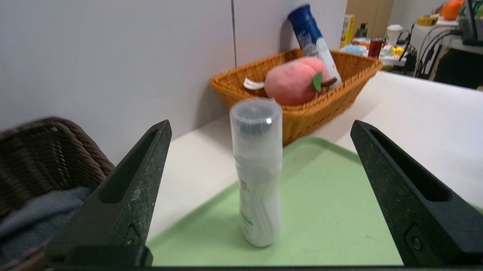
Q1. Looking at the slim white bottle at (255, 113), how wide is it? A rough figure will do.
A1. Probably around 4 cm.

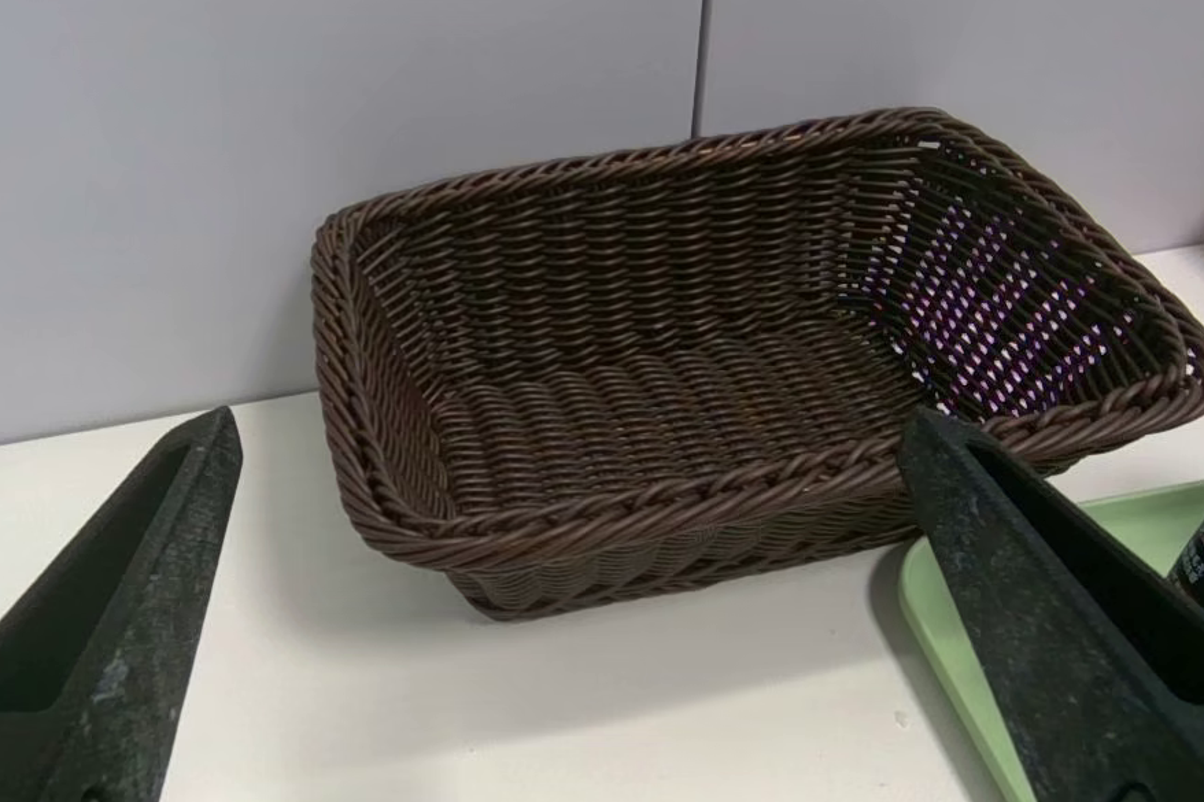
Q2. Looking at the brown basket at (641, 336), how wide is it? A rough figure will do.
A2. Probably around 19 cm.

